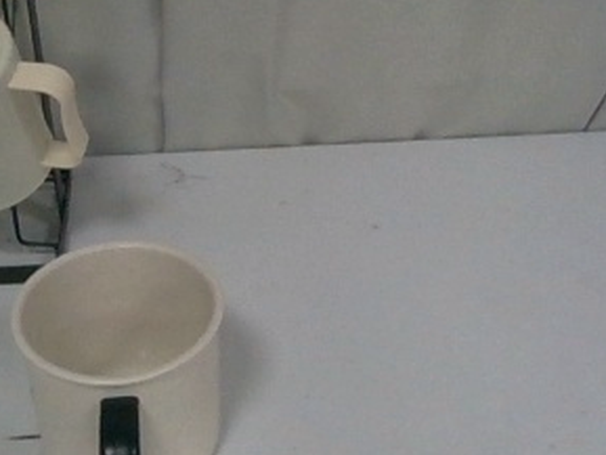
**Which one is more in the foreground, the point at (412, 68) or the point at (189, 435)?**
point at (189, 435)

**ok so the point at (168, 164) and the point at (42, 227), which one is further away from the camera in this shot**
point at (168, 164)

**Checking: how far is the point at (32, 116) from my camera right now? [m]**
0.438

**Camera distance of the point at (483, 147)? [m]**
0.663

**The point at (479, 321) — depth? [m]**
0.502

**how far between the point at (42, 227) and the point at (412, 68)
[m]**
0.287

